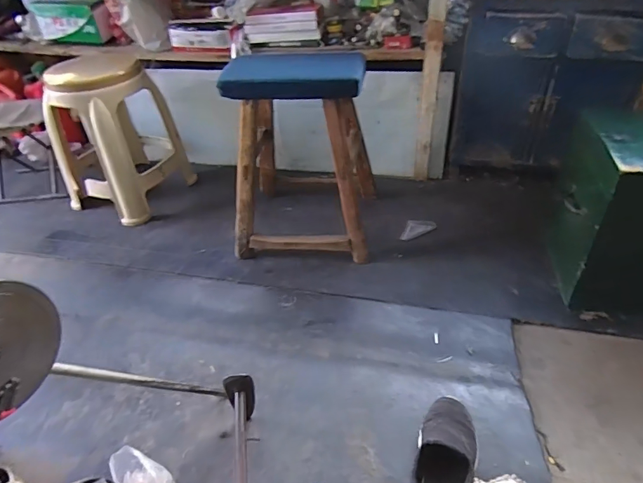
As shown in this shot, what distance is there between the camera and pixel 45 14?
1322 mm

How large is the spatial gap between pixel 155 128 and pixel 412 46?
82.6 cm

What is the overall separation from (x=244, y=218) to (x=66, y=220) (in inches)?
23.31

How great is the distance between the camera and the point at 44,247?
1224 mm

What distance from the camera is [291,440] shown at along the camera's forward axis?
81.4cm

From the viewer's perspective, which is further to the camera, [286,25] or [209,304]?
[286,25]

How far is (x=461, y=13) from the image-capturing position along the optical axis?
111.2cm

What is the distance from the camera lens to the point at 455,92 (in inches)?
49.36

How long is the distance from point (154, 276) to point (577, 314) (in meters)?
1.028

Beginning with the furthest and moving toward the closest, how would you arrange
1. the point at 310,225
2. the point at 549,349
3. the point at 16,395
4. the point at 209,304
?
the point at 310,225
the point at 209,304
the point at 549,349
the point at 16,395

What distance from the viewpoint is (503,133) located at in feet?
4.245

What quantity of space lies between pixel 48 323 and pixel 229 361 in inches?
18.08

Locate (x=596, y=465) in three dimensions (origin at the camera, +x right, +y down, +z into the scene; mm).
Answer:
(484, 394, 783)

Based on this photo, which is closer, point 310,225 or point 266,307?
point 266,307

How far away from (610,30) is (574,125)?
0.245m

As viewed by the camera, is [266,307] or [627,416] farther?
[266,307]

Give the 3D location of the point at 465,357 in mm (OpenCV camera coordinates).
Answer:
(308, 248, 951)

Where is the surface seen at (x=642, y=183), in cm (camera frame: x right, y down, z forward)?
(59.3, -10.6, 82.1)

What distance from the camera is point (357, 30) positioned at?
1.269m

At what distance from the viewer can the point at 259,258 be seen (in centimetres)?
117.6

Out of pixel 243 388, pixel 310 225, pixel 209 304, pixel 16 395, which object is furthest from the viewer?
pixel 310 225

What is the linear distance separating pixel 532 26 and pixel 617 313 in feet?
2.272

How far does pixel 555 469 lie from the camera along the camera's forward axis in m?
0.781
